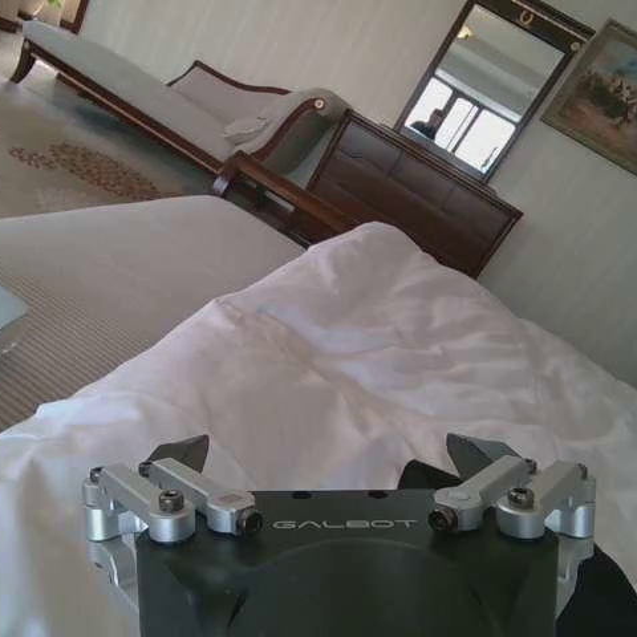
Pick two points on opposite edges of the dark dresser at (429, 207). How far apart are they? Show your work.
Physical size ≈ 112.5 cm
Endpoints: (327, 151), (498, 246)
Size in the image = √((498 − 327)² + (246 − 151)²) = 196 px
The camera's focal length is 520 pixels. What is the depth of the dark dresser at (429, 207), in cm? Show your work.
Depth = focal length × physical size ÷ size in the image = 520 × 112.5 ÷ 196 = 298.5 cm
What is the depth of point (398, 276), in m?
1.160
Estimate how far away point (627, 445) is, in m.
0.954
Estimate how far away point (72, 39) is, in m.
3.186
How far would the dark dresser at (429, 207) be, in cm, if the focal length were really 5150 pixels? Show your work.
Depth = focal length × physical size ÷ size in the image = 5150 × 112.5 ÷ 196 = 2956.0 cm
